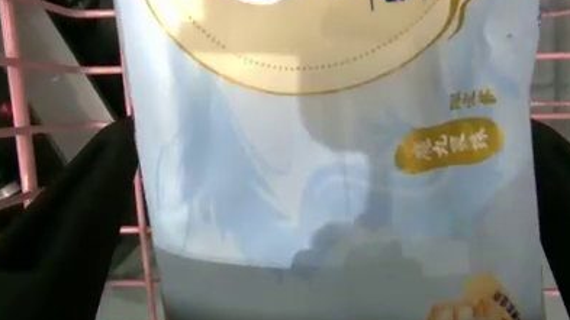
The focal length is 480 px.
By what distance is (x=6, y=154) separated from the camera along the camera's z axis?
0.69 metres

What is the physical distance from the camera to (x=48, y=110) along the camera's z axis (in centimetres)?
62.7

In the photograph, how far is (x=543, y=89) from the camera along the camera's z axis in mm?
739

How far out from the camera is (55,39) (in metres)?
0.60

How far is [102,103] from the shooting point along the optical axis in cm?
59.9

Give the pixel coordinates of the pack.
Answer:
[322,106]

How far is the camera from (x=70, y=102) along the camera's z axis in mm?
612
